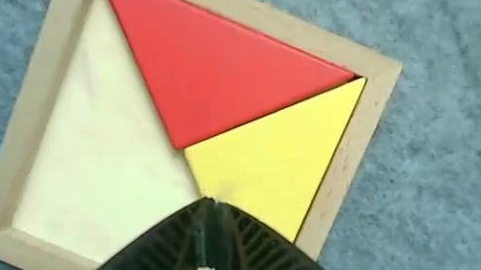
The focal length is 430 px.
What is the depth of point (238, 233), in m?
0.111
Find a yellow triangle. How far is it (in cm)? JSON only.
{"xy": [265, 167], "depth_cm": 15.2}
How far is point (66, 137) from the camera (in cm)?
16.0
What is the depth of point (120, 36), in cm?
15.6
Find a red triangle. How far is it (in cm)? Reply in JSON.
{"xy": [217, 75], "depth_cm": 15.0}
